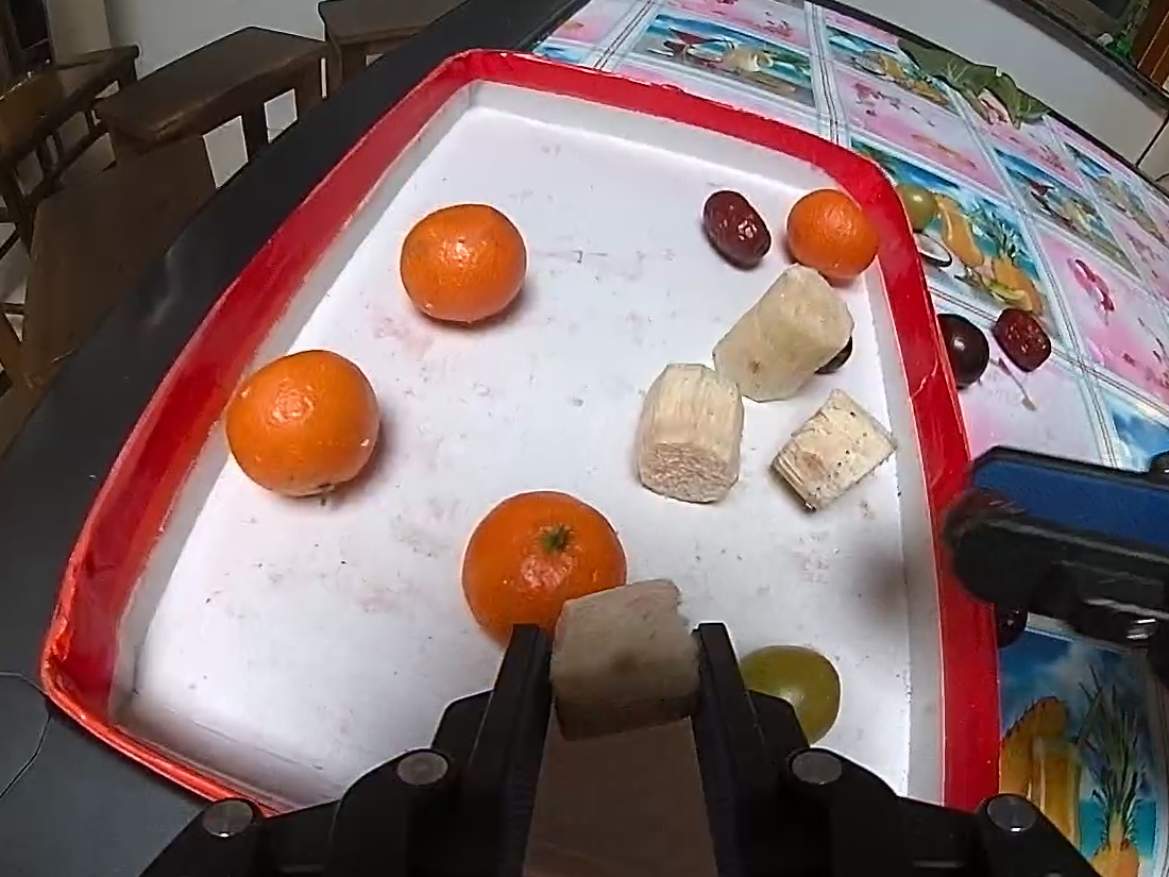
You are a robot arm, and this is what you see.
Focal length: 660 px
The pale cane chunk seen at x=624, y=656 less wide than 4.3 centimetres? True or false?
true
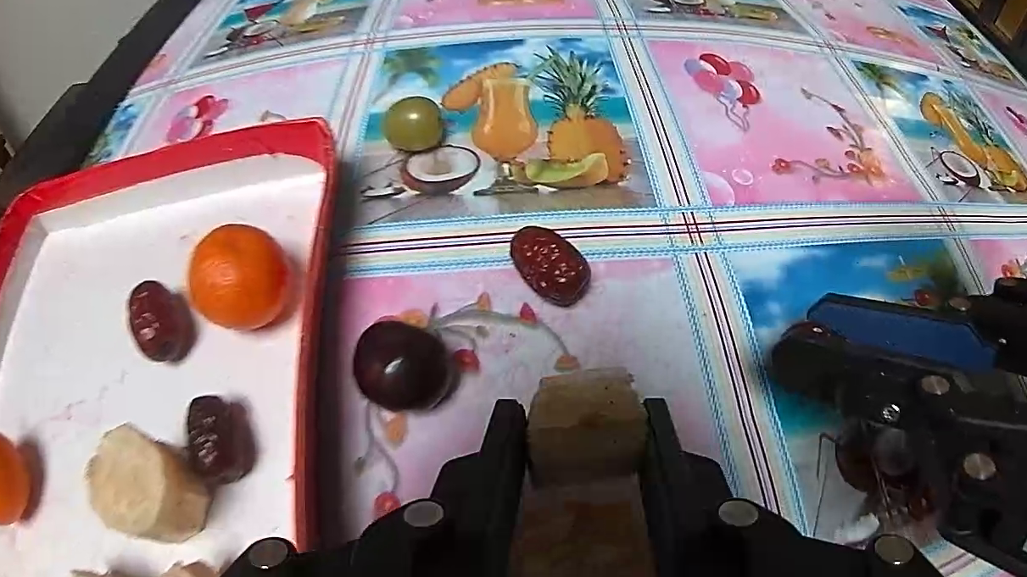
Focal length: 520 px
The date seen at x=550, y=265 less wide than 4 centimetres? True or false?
true
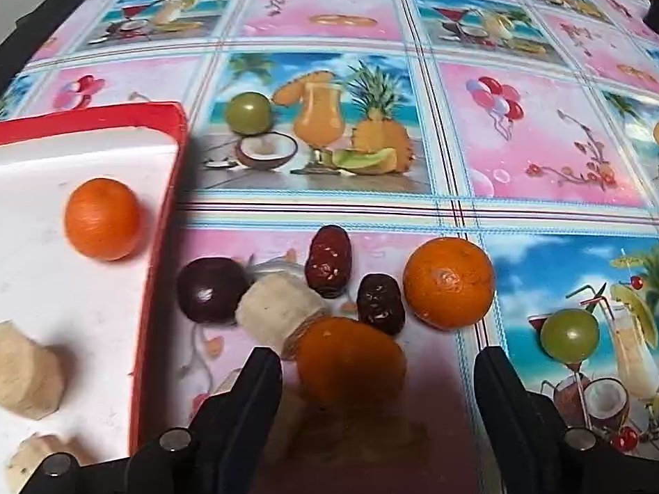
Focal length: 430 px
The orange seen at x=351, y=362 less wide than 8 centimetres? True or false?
true
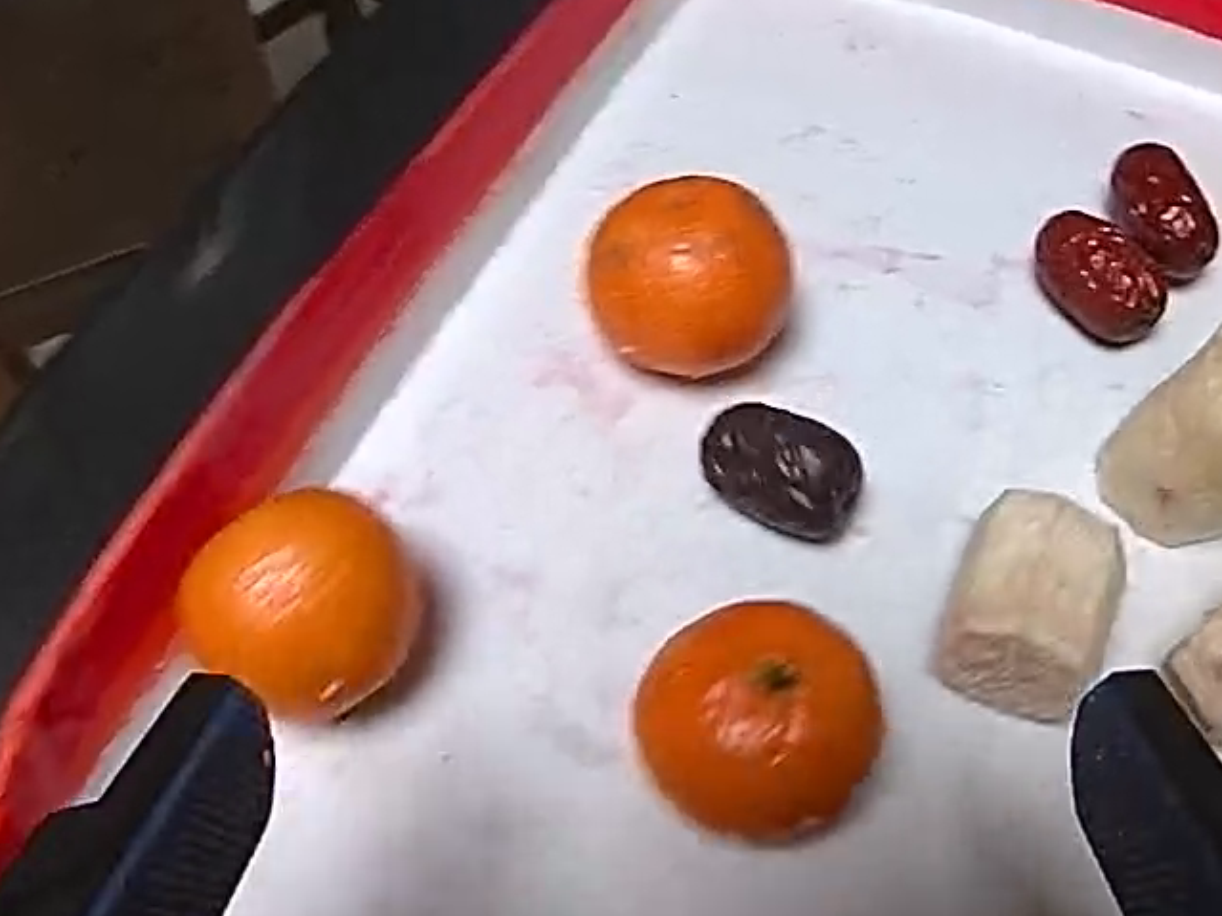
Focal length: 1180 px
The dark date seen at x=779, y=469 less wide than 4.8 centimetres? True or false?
true
